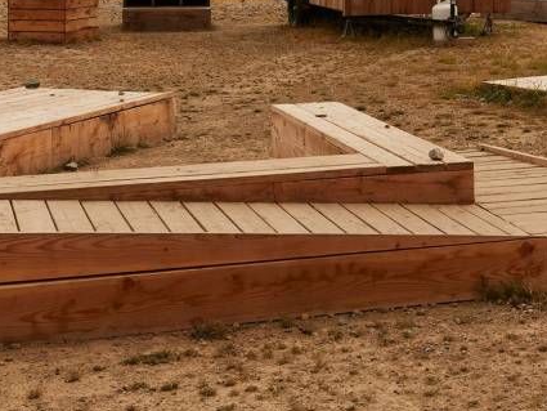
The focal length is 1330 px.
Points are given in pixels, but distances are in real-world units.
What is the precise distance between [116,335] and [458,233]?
4.66 feet

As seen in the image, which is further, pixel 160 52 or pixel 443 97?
pixel 160 52

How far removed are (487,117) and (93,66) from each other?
5.12 m

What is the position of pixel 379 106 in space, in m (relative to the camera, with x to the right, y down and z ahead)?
(0.85, -0.80, 10.77)

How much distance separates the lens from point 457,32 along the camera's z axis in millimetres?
15325

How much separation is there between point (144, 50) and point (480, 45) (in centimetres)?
375

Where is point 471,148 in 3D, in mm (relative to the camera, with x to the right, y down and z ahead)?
(1217, -346, 8147)

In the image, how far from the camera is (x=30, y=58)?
556 inches

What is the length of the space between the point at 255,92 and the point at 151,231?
6783 mm

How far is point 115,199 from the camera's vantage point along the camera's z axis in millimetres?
5757

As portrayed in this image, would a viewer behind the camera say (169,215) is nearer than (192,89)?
Yes

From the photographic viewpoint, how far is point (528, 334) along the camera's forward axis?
5.00 meters

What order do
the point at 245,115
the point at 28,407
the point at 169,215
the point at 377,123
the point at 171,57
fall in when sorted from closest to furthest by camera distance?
the point at 28,407 < the point at 169,215 < the point at 377,123 < the point at 245,115 < the point at 171,57

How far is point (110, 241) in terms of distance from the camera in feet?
16.6

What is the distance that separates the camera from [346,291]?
532 centimetres

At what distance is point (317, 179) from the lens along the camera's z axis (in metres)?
5.85

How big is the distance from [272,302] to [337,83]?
283 inches

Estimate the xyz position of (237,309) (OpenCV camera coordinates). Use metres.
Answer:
(-0.14, 0.40, 5.24)

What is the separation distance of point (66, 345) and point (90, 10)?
11414 mm

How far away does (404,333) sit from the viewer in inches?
200

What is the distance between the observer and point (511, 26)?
16991 millimetres

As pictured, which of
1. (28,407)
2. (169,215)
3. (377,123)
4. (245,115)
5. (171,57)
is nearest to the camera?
(28,407)

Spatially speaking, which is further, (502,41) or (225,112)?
(502,41)
